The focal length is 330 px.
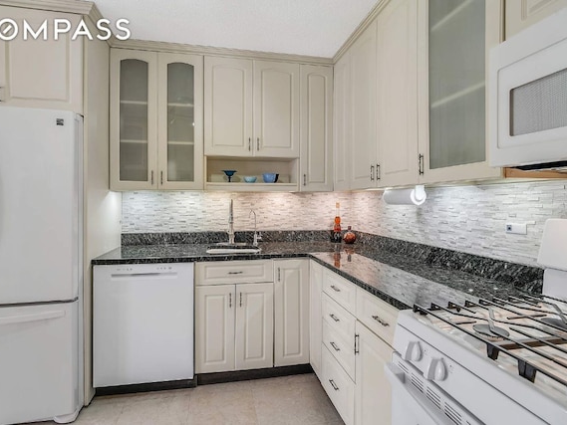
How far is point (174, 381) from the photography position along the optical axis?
2303 mm

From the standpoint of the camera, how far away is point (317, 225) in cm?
316

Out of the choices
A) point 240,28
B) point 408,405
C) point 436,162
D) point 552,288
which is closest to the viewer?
point 408,405

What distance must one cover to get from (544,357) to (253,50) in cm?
265

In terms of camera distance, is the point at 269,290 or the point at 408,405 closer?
the point at 408,405

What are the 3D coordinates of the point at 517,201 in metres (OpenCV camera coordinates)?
(1.03, -0.05, 1.52)

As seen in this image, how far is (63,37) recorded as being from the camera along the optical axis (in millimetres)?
1999

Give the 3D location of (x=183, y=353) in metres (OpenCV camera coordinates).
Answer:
(-0.68, 0.97, 2.27)

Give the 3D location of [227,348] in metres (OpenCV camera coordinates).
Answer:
(-0.40, 0.97, 2.37)

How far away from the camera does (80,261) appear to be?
200 cm

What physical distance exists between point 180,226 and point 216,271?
2.35 ft

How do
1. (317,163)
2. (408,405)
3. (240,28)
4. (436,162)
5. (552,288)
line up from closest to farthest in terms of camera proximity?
(408,405)
(552,288)
(436,162)
(240,28)
(317,163)

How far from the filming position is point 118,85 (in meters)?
2.47

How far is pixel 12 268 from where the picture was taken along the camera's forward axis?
71.5 inches

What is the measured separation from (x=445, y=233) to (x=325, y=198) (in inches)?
54.1

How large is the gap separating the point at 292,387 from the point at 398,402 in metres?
1.50

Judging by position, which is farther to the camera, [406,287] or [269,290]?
[269,290]

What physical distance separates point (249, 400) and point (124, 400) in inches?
32.3

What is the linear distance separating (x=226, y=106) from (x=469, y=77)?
1792 millimetres

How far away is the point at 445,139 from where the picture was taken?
153cm

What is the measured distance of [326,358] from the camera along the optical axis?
2.12 metres

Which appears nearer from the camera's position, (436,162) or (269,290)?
(436,162)

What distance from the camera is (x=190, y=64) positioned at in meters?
2.60
